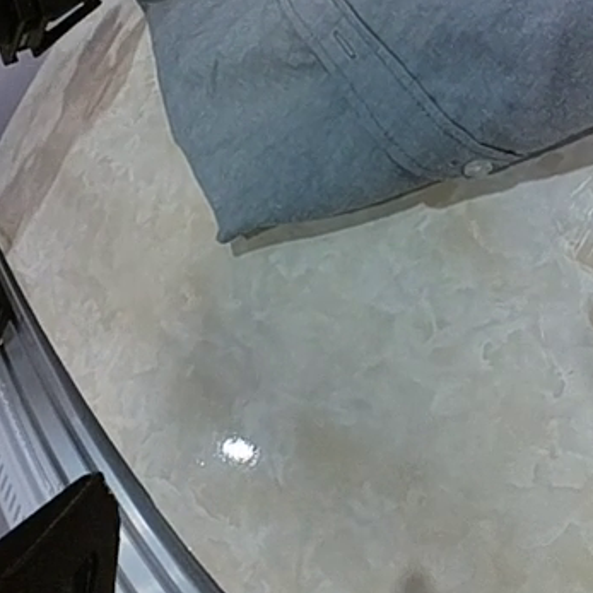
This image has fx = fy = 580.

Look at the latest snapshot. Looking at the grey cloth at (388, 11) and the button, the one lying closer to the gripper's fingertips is the button.
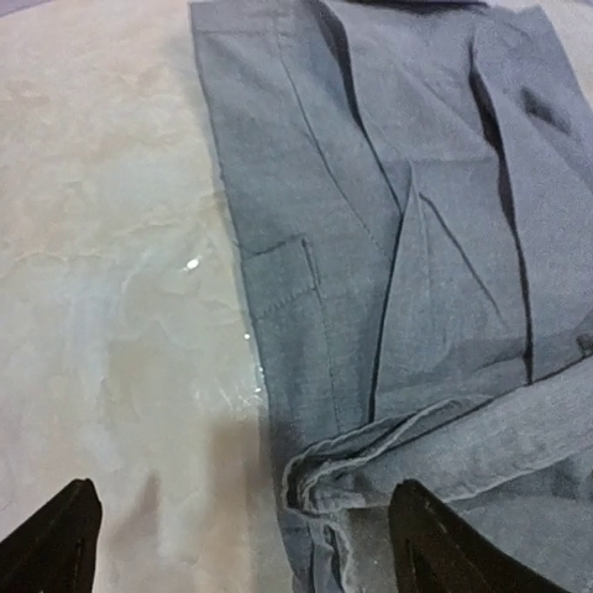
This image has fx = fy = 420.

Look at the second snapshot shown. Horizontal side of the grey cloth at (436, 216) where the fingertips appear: left
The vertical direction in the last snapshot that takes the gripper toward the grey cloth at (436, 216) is up.
